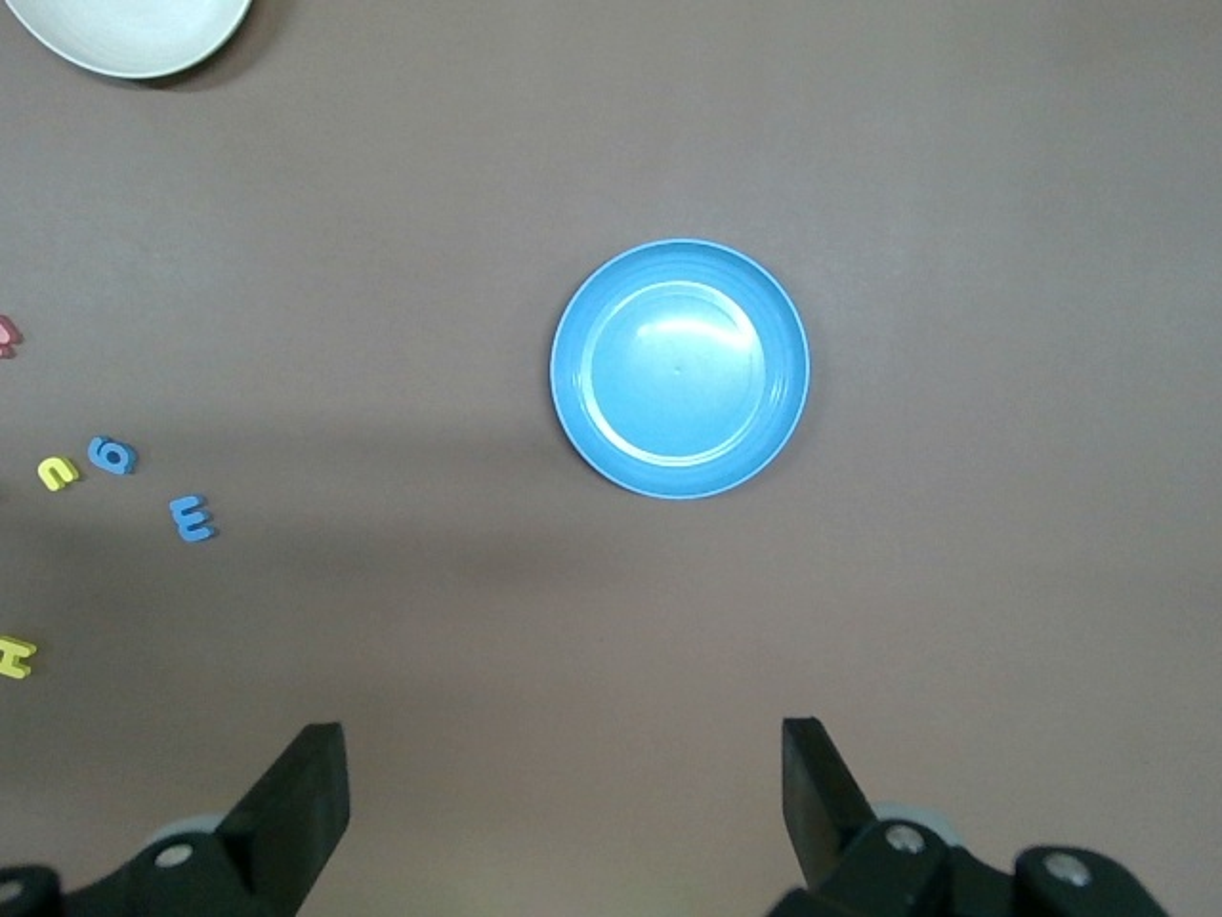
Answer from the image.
**Question:** Is the blue plate small enough across to fit a 30 centimetres opening?
**Answer:** Yes

